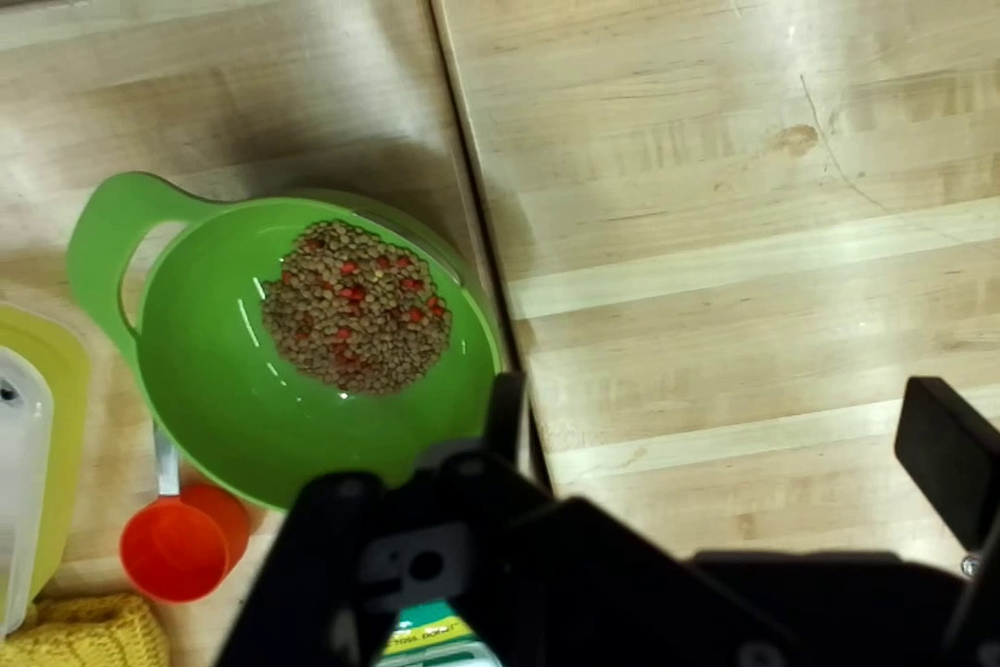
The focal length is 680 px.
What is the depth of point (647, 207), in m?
0.405
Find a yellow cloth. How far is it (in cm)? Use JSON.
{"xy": [93, 631], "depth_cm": 48.6}
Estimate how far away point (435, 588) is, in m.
0.115
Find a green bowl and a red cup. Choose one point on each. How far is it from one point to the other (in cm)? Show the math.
Green bowl: pixel (265, 427), depth ≈ 40.7 cm
Red cup: pixel (182, 540), depth ≈ 47.8 cm
Gap in the image plane ≈ 12.8 cm
Depth gap = 47.8 - 40.7 = 7.1 cm
Straight-line distance = sqrt(gap in the image plane^2 + depth gap^2) = sqrt(12.8^2 + 7.1^2) = 14.6 cm
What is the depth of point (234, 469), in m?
0.380
